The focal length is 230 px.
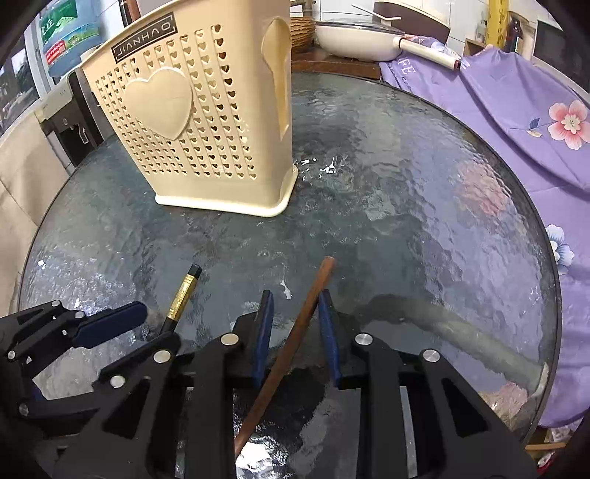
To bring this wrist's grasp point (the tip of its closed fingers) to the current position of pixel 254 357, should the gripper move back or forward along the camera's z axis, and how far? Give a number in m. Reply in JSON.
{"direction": "back", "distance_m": 0.058}

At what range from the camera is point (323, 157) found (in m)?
0.213

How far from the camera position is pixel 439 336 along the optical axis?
0.367 feet

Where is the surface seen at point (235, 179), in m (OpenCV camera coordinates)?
(-0.041, -0.040, 0.148)

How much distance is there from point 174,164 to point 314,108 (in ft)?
0.728

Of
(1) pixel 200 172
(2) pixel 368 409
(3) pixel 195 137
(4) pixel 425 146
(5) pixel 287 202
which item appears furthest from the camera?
(4) pixel 425 146

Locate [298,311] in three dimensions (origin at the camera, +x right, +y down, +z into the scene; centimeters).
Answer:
(0.2, 4.4, 13.0)

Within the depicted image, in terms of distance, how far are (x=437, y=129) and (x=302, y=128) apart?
0.198 m

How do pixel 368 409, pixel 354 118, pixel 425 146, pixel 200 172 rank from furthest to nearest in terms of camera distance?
pixel 354 118 > pixel 425 146 > pixel 200 172 > pixel 368 409

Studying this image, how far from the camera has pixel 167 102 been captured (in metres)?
0.098

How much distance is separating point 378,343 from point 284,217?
0.118 metres

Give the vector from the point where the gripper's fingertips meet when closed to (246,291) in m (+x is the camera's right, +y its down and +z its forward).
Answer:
(-0.032, -0.002, 0.010)

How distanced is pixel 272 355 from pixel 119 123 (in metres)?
0.190

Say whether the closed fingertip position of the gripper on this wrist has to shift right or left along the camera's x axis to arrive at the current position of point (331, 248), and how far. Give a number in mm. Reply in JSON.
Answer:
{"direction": "right", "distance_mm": 24}

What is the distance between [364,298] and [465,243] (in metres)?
0.103

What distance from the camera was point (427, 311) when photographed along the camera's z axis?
4.81 inches

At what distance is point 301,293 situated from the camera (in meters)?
0.137

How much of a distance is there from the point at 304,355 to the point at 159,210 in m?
0.177

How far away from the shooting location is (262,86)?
0.301 ft

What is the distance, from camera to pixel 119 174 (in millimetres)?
240

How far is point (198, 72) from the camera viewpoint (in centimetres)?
8.1

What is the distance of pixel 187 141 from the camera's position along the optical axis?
0.124 meters

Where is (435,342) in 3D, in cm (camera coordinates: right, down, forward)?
(8.7, 6.5, 11.0)

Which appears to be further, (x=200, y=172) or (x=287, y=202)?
(x=287, y=202)

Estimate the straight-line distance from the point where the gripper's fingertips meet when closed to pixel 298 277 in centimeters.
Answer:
1.8

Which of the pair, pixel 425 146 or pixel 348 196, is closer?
pixel 348 196
